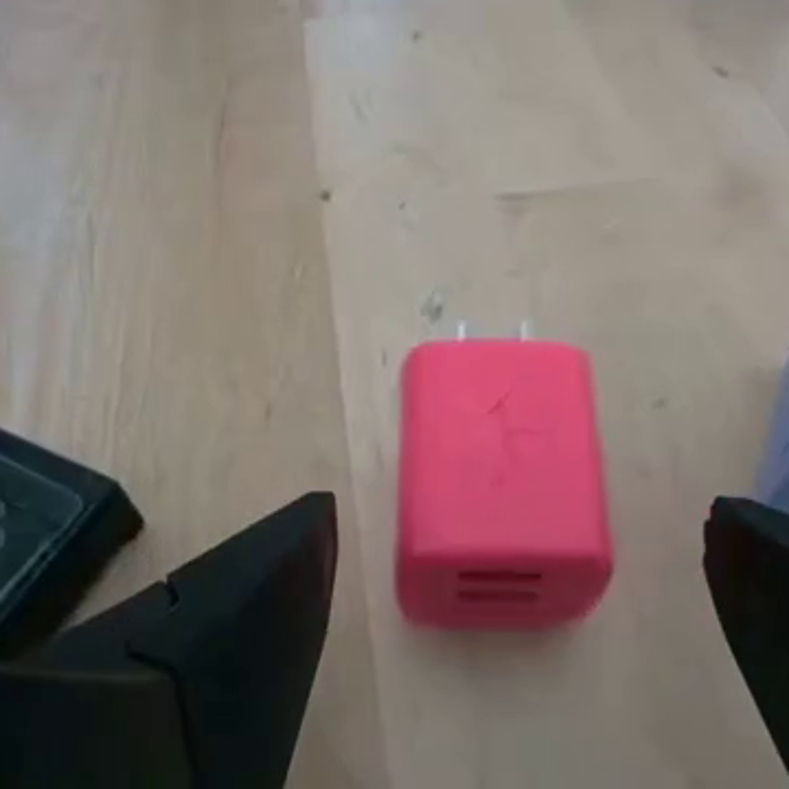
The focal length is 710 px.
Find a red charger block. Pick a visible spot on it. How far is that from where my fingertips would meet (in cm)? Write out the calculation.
Where the fingertips would meet: at (517, 519), depth ≈ 10.9 cm
Red charger block: at (505, 529), depth ≈ 9.8 cm
Forward = object depth − fingertip depth = 9.8 − 10.9 = -1.1 cm
Right of the fingertips ≈ -0.3 cm
Down from the fingertips ≈ -0.1 cm
Straight-line distance = √(forward² + right² + down²) = √((-1.1)² + (-0.3)² + (-0.1)²) = 1.1 cm
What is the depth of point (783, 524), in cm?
9.0
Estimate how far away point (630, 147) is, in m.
0.203
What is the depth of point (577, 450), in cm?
10.5
